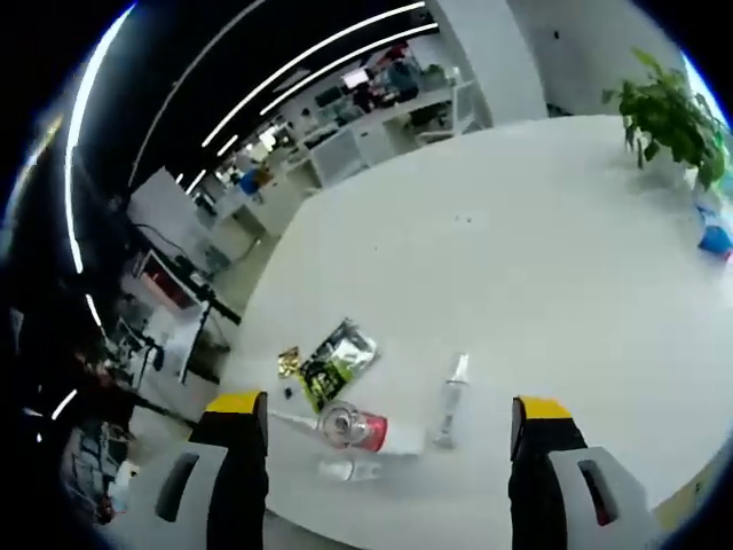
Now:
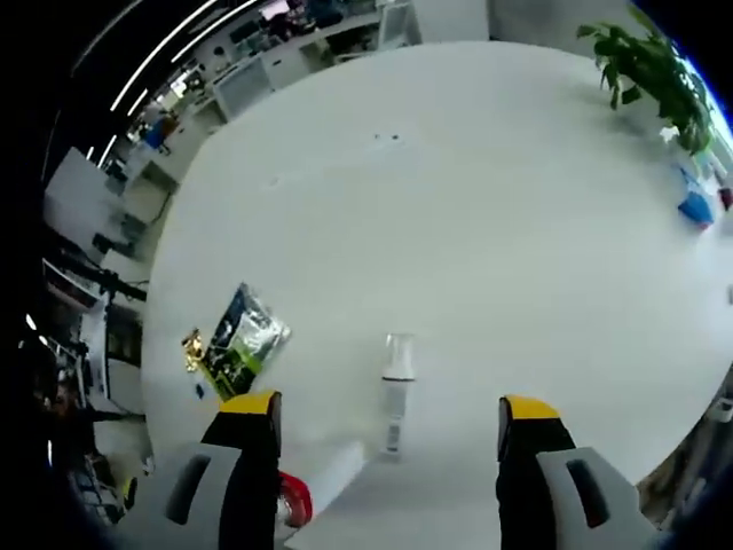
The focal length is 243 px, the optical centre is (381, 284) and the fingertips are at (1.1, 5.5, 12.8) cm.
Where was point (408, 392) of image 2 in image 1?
[462, 393]
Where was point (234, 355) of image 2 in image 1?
[330, 367]
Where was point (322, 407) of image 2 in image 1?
[398, 406]
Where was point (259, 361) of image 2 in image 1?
[352, 372]
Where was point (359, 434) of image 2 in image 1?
[423, 426]
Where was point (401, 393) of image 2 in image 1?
[457, 394]
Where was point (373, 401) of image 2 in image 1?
[438, 404]
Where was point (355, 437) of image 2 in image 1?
[419, 427]
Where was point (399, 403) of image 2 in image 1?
[454, 402]
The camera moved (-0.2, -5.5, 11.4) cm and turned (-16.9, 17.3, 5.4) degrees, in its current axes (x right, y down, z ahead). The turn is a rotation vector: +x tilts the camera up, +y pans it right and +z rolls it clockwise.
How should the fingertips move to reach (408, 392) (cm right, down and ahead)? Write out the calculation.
In image 1: (462, 393)
Lens distortion: too large to triangulate
Depth ≈ 21.5 cm
Right of the camera ≈ 2.6 cm
Down from the camera ≈ 10.3 cm
Offset = (right, down, depth) - fingertips = (2.6, 10.3, 21.5) - (1.1, 5.5, 12.8) = (1.5, 4.8, 8.7) cm
Between the fingers? no
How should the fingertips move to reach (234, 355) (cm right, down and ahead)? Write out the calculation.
In image 1: (330, 367)
Lens distortion: too large to triangulate
Depth ≈ 27.5 cm
Right of the camera ≈ -19.9 cm
Down from the camera ≈ 9.7 cm
Offset = (right, down, depth) - fingertips = (-19.9, 9.7, 27.5) - (1.1, 5.5, 12.8) = (-21.0, 4.2, 14.7) cm
Between the fingers? no
